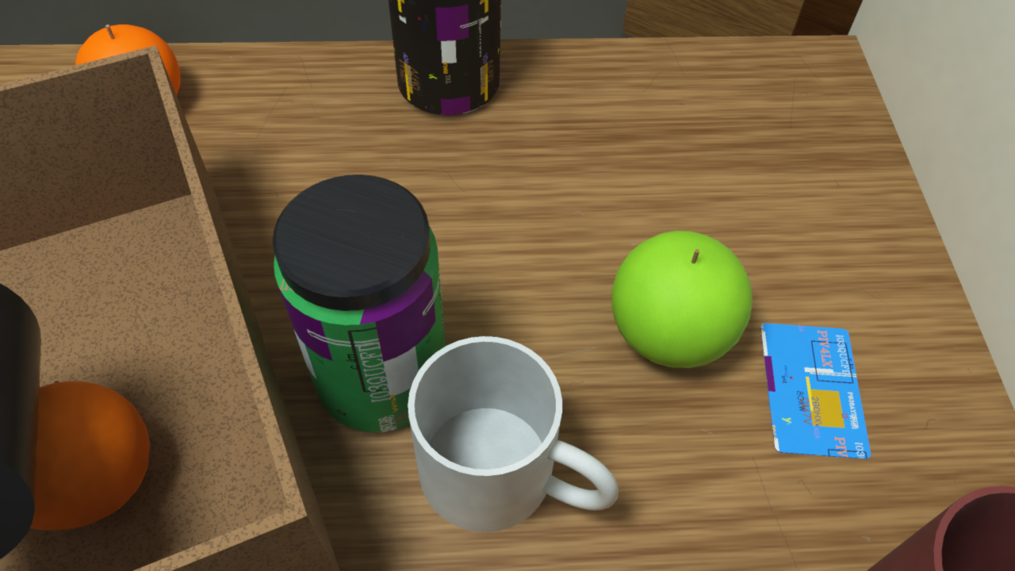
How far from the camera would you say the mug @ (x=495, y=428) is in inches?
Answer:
Around 18.8 inches.
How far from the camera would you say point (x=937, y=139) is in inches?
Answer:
Around 22.4 inches.
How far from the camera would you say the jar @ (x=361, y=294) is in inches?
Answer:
Around 14.4 inches.
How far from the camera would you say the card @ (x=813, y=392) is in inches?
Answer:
Around 19.6 inches.
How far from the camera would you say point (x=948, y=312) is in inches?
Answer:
Around 21.0 inches.
